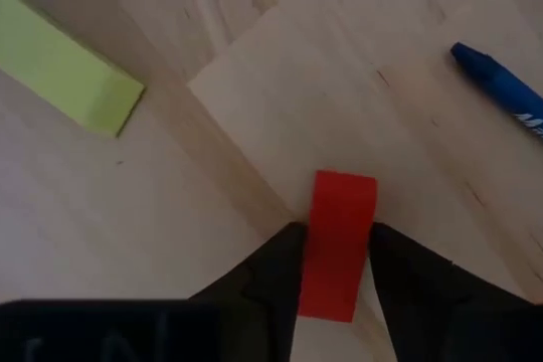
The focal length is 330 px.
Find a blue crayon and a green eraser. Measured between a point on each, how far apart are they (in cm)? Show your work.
Blue crayon: pixel (508, 91), depth: about 8.9 cm
Green eraser: pixel (79, 81), depth: about 9.7 cm
Gap in the image plane: about 12.4 cm
Depth gap = 9.7 - 8.9 = 0.8 cm
Straight-line distance = sqrt(gap in the image plane^2 + depth gap^2) = sqrt(12.4^2 + 0.8^2) = 12.4 cm
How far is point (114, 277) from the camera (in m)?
0.111
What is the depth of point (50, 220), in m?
0.107
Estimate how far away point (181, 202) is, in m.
0.105
